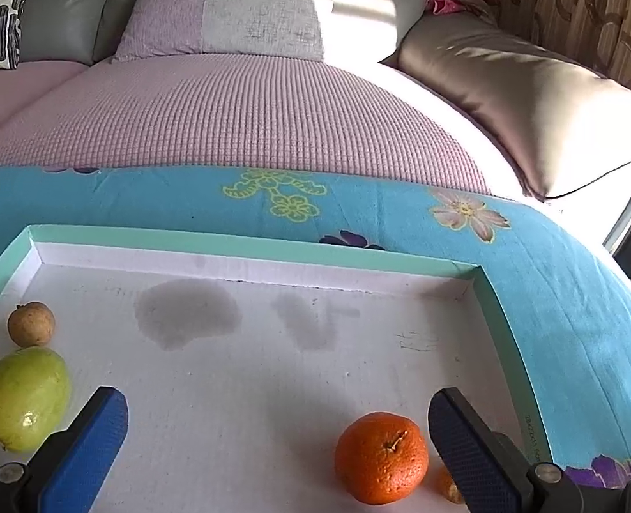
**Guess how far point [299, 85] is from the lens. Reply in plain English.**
The camera is 19.7 inches from point [299, 85].

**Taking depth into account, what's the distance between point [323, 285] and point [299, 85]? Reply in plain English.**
Around 14.4 inches.

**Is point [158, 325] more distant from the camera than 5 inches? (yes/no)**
Yes

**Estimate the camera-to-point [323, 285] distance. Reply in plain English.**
About 9.4 inches.

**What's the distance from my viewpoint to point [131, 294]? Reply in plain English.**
I'd estimate 8.2 inches.

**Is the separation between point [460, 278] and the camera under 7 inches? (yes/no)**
No

